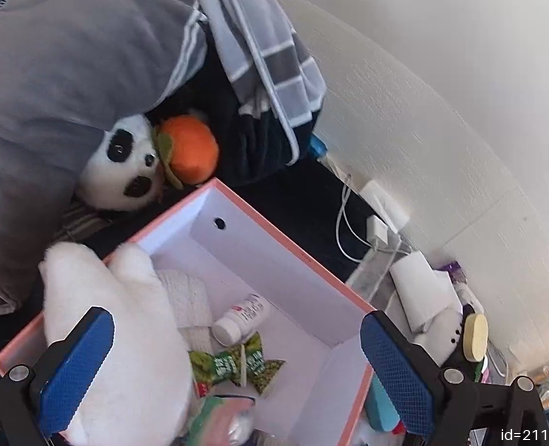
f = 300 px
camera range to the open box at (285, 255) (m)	0.40
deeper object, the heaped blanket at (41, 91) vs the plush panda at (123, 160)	plush panda
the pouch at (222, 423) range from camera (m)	0.26
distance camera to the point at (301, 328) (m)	0.46
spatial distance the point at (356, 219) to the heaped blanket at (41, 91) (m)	0.66
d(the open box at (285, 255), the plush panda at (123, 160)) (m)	0.25
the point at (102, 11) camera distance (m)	0.21
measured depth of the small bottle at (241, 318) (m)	0.37
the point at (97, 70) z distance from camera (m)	0.22
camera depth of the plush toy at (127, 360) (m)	0.19
